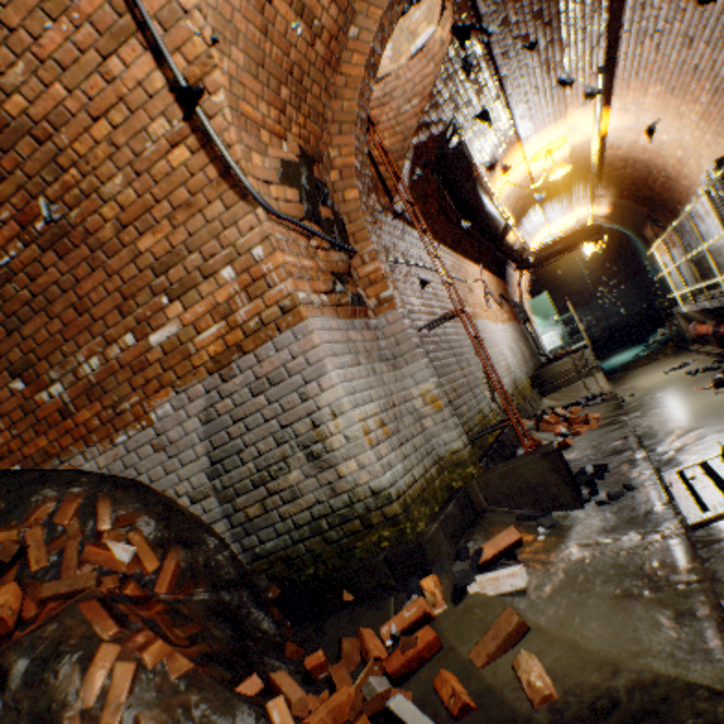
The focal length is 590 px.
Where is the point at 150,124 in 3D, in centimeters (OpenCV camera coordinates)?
(-128, -142, 379)

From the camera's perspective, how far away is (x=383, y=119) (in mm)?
7040

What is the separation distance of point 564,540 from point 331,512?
5.26 ft

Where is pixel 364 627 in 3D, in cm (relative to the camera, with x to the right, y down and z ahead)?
(2, 162, 346)

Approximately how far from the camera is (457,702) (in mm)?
2487

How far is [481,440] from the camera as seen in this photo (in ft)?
21.2

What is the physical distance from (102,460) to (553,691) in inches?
140

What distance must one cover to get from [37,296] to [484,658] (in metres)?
3.86

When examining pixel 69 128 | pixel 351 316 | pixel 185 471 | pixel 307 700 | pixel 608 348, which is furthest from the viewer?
pixel 608 348

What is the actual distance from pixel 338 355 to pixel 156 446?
1.53 meters

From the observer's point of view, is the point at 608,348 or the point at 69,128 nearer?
the point at 69,128

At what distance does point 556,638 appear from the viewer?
2.64 meters

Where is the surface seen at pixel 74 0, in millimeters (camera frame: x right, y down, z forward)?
(-1541, -1921, 3441)

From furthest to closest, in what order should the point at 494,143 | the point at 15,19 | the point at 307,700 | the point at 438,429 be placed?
the point at 494,143, the point at 438,429, the point at 15,19, the point at 307,700

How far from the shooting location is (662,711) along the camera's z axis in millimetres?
1929

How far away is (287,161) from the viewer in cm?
422

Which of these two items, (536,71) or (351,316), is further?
(536,71)

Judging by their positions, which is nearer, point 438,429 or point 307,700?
point 307,700

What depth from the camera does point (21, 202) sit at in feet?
13.4

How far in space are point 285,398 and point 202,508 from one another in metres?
1.08

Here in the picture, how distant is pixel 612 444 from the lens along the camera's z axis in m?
6.48

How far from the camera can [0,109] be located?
149 inches

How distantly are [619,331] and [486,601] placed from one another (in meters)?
25.4
